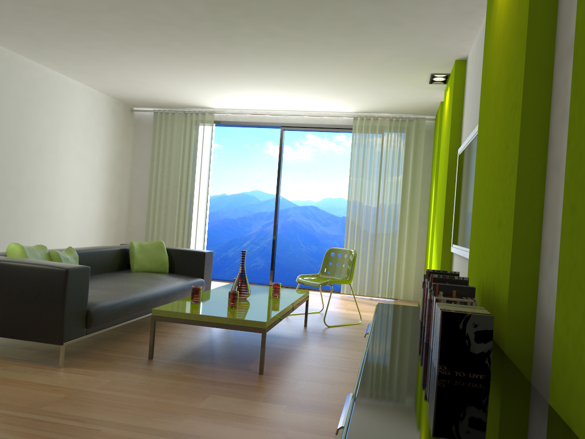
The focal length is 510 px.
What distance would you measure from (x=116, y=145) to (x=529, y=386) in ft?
23.6

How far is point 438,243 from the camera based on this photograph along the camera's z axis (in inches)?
204

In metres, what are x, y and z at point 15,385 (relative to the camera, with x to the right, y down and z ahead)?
(-1.53, 0.92, 2.79)

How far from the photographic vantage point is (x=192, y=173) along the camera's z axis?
7819mm

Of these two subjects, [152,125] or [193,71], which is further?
[152,125]

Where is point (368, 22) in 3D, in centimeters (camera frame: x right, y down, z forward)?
(61, -157, 403)

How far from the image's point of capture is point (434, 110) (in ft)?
22.3

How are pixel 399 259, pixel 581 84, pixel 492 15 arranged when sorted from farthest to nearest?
1. pixel 399 259
2. pixel 492 15
3. pixel 581 84

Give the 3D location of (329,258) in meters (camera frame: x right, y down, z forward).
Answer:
(0.41, 0.43, 5.60)

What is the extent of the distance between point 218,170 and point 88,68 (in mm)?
7616

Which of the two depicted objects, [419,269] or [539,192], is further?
[419,269]

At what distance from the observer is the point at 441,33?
4.15 m

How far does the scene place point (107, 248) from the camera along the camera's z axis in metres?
4.96

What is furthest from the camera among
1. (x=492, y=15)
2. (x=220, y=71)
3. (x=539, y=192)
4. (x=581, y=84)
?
(x=220, y=71)

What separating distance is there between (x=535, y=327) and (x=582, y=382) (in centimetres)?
80

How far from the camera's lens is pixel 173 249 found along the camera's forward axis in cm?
547

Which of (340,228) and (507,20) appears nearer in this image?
(507,20)

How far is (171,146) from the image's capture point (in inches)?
311

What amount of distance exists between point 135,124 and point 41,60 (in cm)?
240

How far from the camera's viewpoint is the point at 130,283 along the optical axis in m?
4.40

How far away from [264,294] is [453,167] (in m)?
2.12

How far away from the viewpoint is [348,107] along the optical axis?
698cm

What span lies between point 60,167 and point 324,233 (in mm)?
8308
